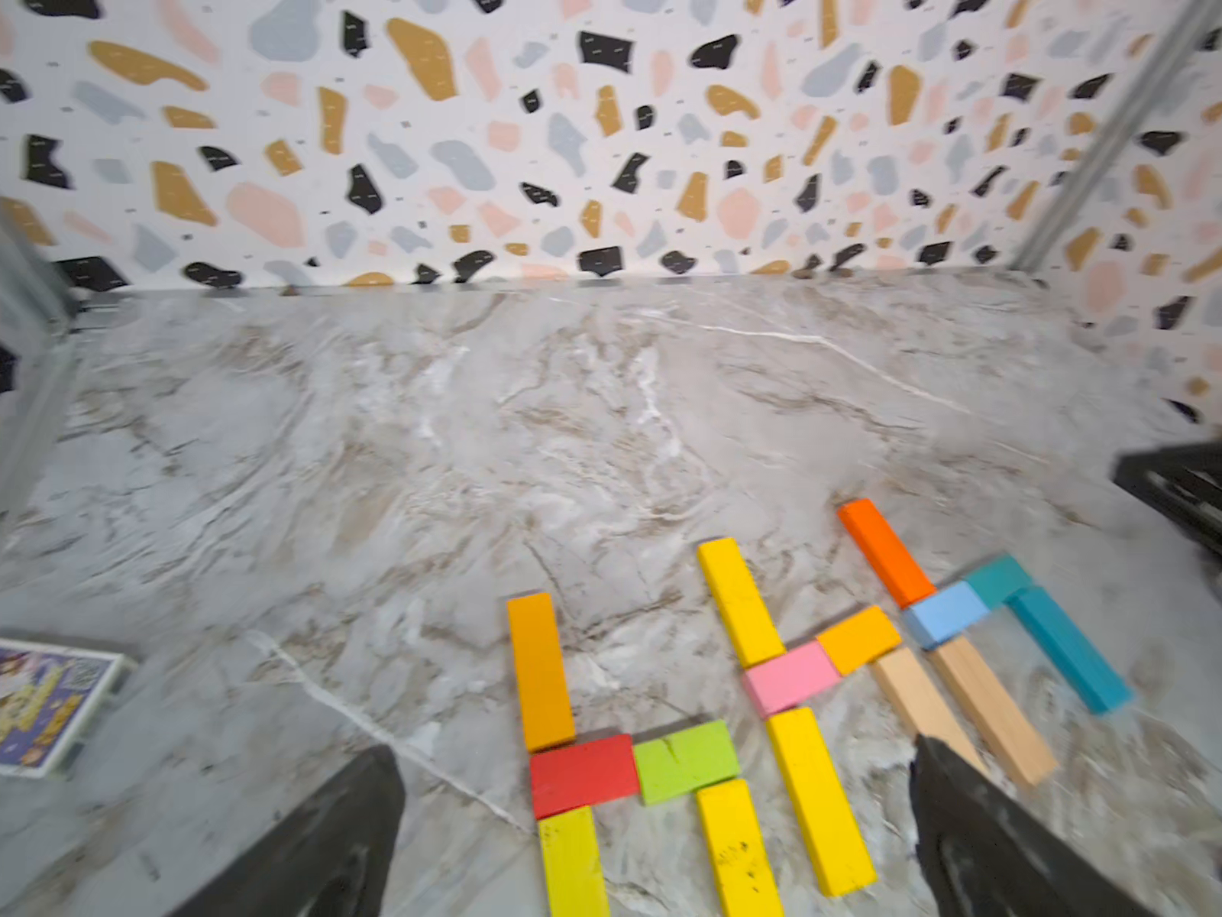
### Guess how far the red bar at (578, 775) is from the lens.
approximately 294 millimeters

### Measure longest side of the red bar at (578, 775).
approximately 59 millimeters

